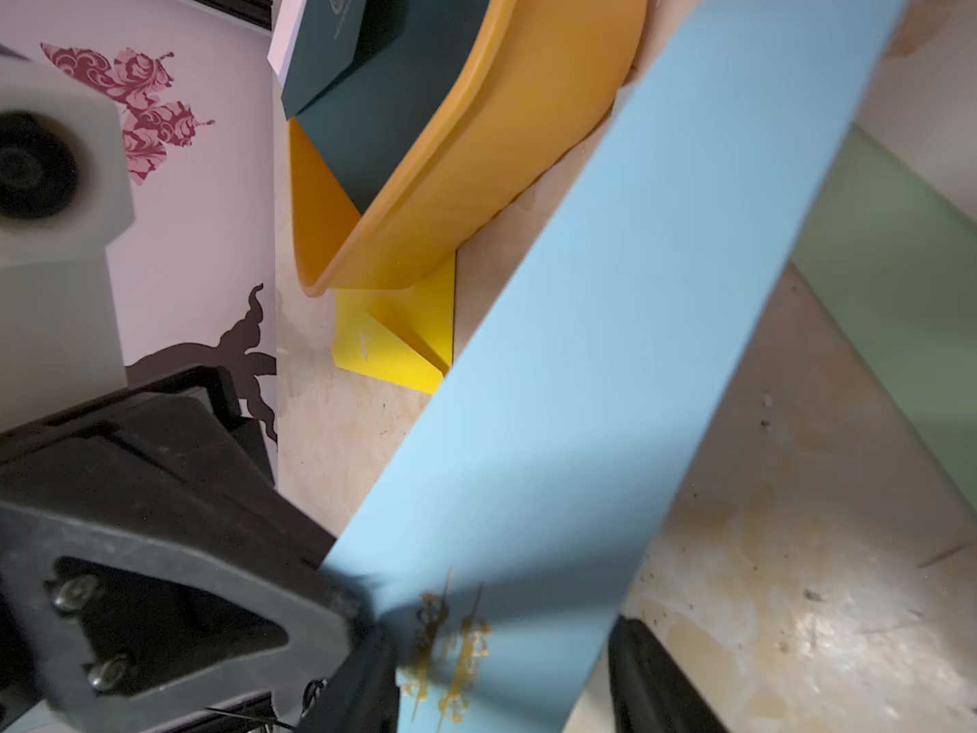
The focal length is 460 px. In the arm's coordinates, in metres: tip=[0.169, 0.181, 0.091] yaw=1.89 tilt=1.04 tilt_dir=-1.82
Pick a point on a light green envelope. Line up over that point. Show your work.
Light green envelope: at (965, 331)
Going straight down, the gripper lands at: (506, 647)
Gap right in the picture ~ 0.054 m
Gap up in the picture ~ 0.061 m
Picture right, in the arm's axes = (cos(yaw), sin(yaw)) = (cos(1.89), sin(1.89)) = (-0.314, 0.949)
Picture up, in the arm's axes = (-sin(yaw), cos(yaw)) = (-0.949, -0.314)
Move = gap right * picture right + gap up * picture up = 0.054 * (-0.314, 0.949) + 0.061 * (-0.949, -0.314) = (-0.075, 0.032) m
Target = tip + move = (0.169, 0.181) + (-0.075, 0.032) = (0.094, 0.213) m
Distance to move = sqrt((-0.075)**2 + 0.032**2) = 0.082 m
Lined up to begin with (within 0.02 m)? 0.082 >= 0.02, so no
